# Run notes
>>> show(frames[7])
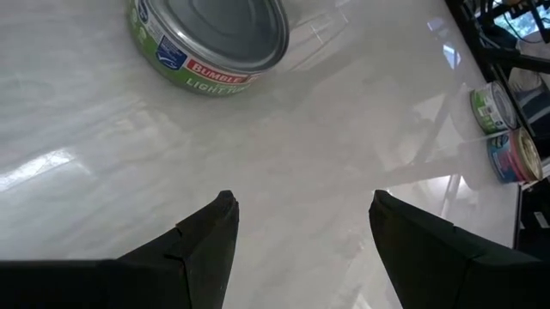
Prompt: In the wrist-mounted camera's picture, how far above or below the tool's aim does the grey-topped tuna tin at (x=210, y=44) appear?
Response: up 2.4 inches

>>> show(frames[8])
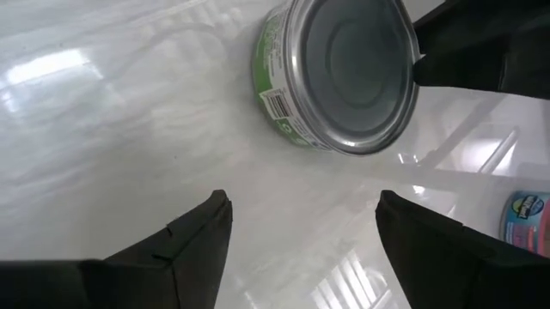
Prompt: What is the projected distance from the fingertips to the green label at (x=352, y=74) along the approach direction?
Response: 1.6 inches

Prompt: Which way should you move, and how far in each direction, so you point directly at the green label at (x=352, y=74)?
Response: right 1.0 inches, then up 1.9 inches

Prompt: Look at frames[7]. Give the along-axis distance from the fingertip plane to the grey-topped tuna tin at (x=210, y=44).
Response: 2.0 inches

